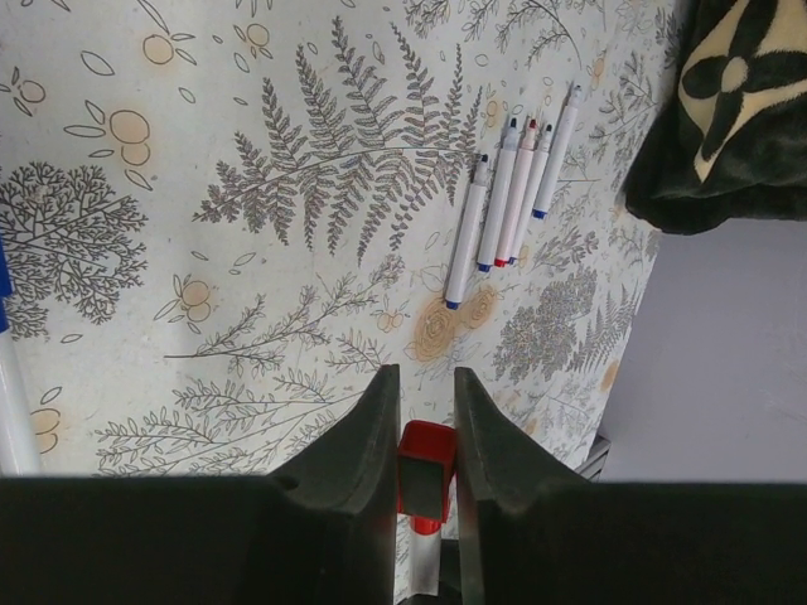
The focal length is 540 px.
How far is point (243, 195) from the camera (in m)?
0.195
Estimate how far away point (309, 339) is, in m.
0.246
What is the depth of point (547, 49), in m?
0.306
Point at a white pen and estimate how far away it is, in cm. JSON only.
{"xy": [508, 151], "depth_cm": 30.2}
